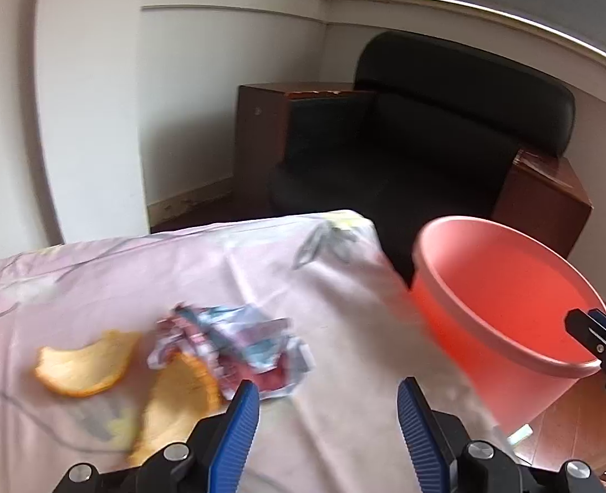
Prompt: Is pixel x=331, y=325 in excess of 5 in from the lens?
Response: yes

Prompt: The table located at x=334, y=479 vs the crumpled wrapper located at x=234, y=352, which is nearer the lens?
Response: the table

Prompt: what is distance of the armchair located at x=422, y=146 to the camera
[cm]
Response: 105.9 cm

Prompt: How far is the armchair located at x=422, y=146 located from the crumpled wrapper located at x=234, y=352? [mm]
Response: 1048 mm

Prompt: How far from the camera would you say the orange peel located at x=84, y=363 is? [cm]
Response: 18.8 cm

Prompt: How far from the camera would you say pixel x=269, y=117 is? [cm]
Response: 85.5 cm

